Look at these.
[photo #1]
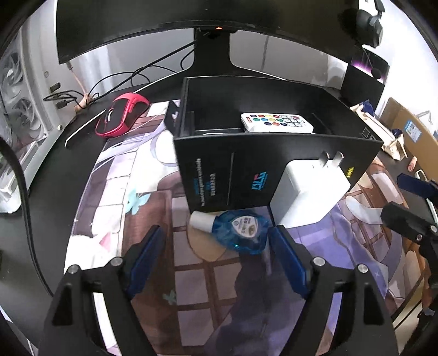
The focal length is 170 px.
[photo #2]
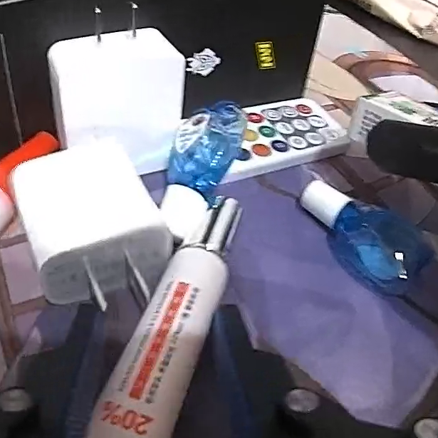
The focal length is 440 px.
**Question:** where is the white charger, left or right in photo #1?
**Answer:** right

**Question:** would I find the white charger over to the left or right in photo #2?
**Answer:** left

